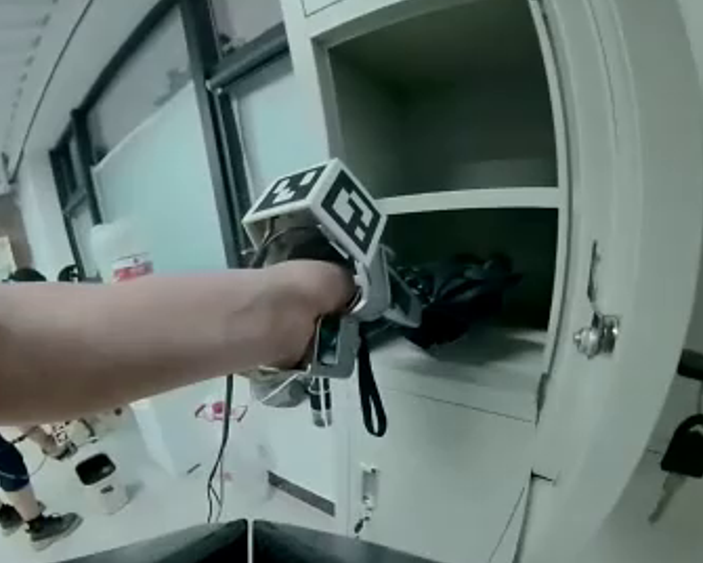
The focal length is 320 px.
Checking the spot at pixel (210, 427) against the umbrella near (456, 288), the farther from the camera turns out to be the spot at pixel (210, 427).
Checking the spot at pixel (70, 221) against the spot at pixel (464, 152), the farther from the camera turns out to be the spot at pixel (70, 221).
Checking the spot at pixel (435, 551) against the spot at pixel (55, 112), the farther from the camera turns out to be the spot at pixel (55, 112).
